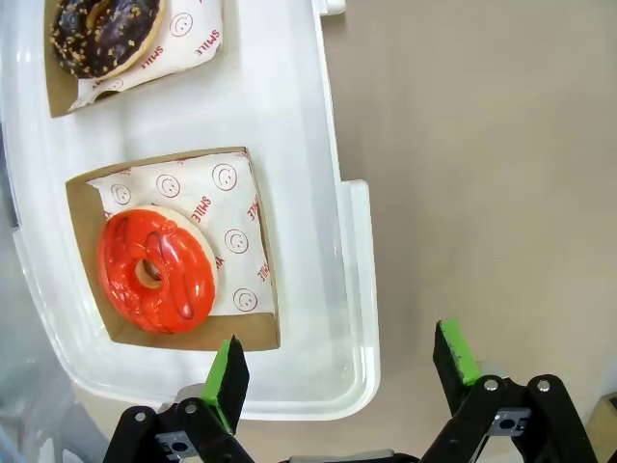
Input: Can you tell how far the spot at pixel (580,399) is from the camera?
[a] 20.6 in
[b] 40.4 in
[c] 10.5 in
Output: c
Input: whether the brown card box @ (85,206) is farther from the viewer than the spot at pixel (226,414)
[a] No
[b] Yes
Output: b
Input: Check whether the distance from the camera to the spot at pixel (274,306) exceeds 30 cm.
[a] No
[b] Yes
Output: a
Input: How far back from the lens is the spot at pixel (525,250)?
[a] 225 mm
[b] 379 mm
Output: a
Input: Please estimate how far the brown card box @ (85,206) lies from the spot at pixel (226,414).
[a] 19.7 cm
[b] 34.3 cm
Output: a
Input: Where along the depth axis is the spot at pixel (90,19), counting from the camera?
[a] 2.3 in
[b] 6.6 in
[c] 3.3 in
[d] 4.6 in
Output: b
